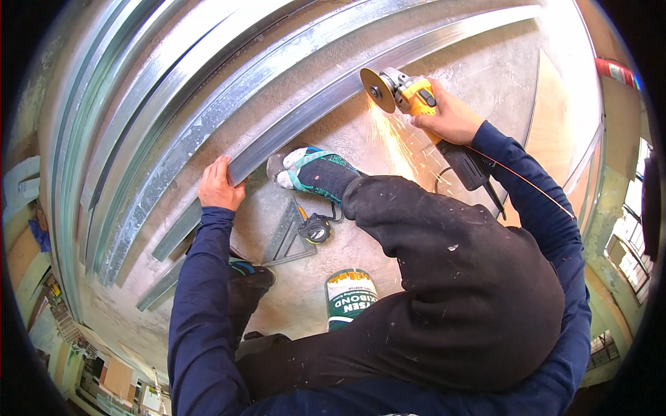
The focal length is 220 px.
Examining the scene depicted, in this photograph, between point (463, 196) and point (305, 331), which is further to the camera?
point (305, 331)

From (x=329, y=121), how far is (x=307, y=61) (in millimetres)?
147

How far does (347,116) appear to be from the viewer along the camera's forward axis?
0.45 meters

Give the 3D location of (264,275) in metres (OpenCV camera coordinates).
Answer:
(-0.189, 0.192, 0.561)

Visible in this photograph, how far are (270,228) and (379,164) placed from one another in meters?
0.33

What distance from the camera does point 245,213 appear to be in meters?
0.53

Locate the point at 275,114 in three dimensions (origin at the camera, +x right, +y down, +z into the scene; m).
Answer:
(-0.122, -0.200, 0.425)

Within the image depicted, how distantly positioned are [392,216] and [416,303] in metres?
0.12

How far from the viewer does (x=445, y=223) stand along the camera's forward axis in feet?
0.65

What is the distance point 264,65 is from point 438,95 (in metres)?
0.32

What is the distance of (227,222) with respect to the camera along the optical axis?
40.7cm

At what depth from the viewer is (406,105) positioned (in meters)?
0.32

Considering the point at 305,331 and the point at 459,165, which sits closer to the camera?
the point at 459,165

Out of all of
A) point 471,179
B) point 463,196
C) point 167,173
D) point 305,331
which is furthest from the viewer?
point 305,331

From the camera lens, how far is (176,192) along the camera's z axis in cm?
46.6

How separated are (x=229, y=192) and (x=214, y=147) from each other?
128 millimetres

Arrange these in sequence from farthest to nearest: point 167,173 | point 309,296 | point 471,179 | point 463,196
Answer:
point 309,296 > point 463,196 > point 167,173 > point 471,179

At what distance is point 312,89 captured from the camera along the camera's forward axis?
0.41 metres

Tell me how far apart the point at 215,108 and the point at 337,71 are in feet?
0.87

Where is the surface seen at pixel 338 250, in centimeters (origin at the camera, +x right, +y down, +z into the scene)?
(1.9, 13.1, 63.0)

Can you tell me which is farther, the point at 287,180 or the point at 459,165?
the point at 287,180

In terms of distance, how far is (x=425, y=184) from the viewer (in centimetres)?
54.8

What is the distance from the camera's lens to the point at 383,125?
45.0 centimetres
